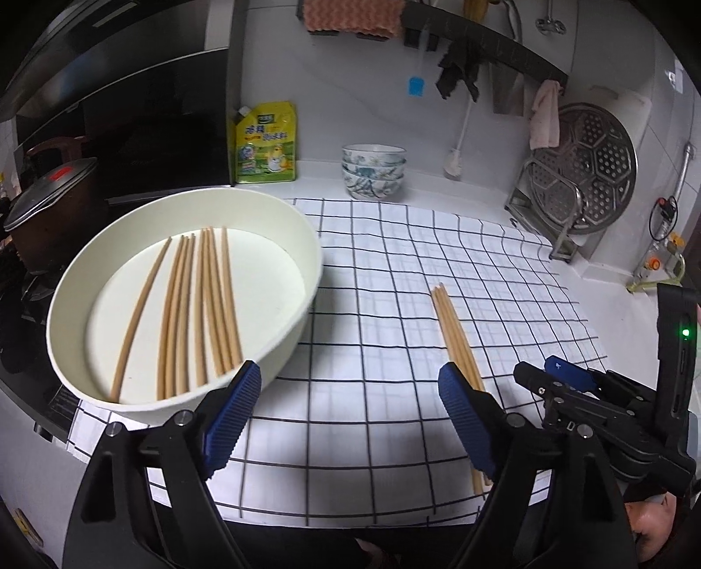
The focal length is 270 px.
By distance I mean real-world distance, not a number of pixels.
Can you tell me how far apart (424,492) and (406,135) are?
1.982ft

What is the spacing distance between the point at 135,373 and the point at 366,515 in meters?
0.221

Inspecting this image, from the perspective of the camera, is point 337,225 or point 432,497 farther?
point 337,225

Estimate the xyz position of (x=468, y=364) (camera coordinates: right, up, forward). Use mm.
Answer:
(121, -72, 248)

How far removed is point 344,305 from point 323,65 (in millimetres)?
475

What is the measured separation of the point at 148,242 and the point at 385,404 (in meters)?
0.352

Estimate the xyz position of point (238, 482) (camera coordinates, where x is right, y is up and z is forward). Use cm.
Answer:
(-8.2, -13.8, 14.8)

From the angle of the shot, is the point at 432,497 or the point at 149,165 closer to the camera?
the point at 432,497

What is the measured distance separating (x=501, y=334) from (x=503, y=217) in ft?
1.335

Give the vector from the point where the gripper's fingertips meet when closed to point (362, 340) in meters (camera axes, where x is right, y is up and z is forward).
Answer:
(0.012, -0.011, 0.132)

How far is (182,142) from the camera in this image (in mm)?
393

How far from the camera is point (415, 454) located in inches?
7.25

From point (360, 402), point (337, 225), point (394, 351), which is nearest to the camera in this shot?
point (360, 402)

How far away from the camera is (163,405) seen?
0.113 m

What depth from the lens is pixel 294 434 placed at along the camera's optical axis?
0.187 metres

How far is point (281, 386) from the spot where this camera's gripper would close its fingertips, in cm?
11.4

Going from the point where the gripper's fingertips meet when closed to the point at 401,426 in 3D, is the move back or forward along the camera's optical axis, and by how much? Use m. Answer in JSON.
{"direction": "forward", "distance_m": 0.072}

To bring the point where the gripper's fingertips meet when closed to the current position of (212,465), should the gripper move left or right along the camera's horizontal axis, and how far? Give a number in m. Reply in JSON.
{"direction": "left", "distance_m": 0.042}

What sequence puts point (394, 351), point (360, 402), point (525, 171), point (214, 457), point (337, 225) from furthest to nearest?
point (525, 171) → point (337, 225) → point (394, 351) → point (360, 402) → point (214, 457)

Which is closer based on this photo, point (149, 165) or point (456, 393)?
point (456, 393)

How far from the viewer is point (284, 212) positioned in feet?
0.935

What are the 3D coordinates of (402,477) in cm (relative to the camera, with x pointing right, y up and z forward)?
(4.1, -14.2, 16.9)

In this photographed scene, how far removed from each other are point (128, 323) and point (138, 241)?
0.131 meters

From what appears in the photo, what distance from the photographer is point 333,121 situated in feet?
1.558

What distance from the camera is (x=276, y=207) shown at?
290mm

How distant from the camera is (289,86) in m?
0.411

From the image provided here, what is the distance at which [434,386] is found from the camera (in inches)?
9.19
